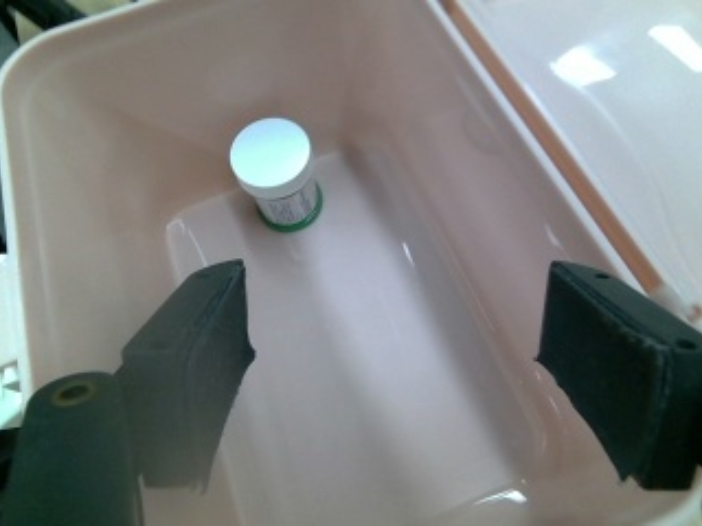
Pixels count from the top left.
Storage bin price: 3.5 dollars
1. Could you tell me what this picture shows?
A small white-lidded container with a green base sits in a corner of an otherwise empty pale plastic bin, with dark gripper fingers reaching in from both sides.
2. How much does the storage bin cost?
The storage bin costs 3.5 dollars.
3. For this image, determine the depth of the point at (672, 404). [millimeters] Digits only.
69
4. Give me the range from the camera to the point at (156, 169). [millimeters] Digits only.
252
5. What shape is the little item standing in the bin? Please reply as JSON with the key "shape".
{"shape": "cylinder"}
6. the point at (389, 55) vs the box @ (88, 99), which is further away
point at (389, 55)
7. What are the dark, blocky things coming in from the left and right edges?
Gripper fingers
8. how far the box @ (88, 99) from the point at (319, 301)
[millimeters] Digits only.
144
